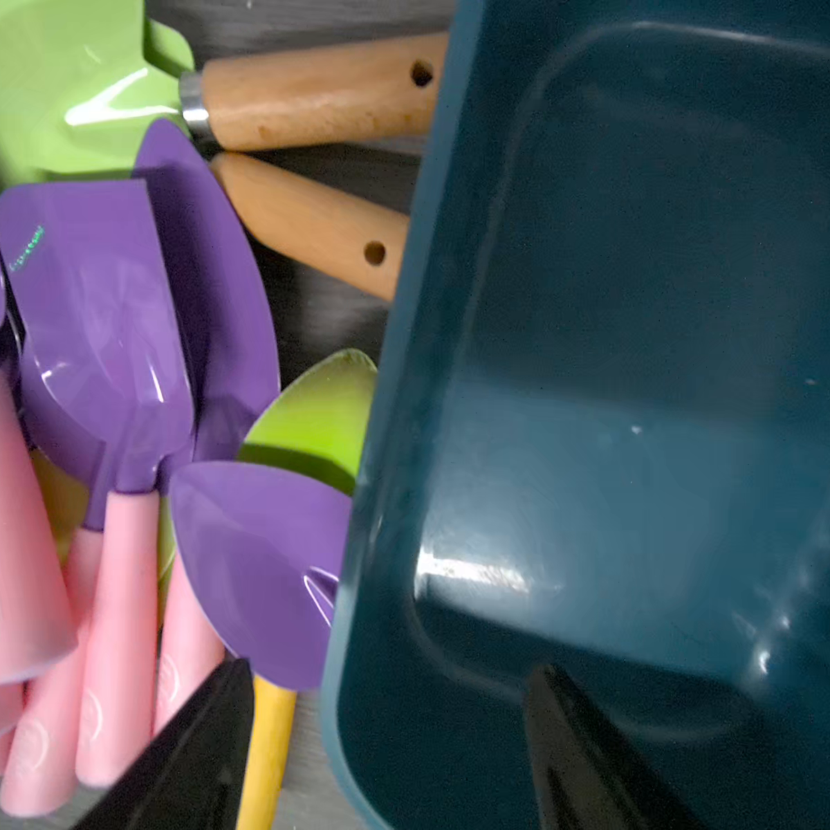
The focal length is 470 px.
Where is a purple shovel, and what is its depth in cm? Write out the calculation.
Pixel: (77, 234)
Endpoints: (73, 182), (152, 703)
Apparent size = √((152 - 73)² + (703 - 182)²) = 527 px
Real size ≈ 17.4 cm
Depth = focal length × real size / apparent size = 470 × 17.4 / 527 = 15.5 cm
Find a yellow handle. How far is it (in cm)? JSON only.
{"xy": [335, 232], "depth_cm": 13.3}
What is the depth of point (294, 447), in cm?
16.4
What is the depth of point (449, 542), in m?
0.179
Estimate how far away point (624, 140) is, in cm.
14.2
